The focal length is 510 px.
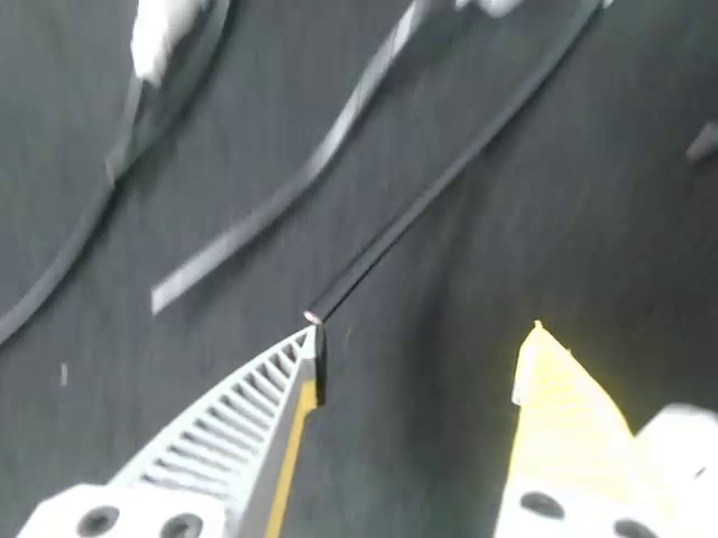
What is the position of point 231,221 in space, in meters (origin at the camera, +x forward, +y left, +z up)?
(0.172, 0.039, 0.014)

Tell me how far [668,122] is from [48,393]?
214mm

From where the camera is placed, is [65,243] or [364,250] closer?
[364,250]

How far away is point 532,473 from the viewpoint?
80 millimetres

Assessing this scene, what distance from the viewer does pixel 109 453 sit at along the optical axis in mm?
167

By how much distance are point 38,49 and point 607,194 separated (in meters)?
0.217

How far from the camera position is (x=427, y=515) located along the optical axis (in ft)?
0.464

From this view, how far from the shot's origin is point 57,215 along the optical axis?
0.189 metres

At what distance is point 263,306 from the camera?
0.164 meters

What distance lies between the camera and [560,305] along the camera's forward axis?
0.144m

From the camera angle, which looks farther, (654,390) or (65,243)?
(65,243)

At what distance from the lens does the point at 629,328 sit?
13.9 cm

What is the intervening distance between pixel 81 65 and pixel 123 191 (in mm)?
57

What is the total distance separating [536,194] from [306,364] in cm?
8.8

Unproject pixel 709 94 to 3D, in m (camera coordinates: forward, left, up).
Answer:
(0.144, -0.103, 0.048)

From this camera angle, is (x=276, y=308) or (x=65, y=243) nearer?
(x=276, y=308)

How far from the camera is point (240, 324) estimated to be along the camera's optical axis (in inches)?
6.48

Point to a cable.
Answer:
(449, 181)
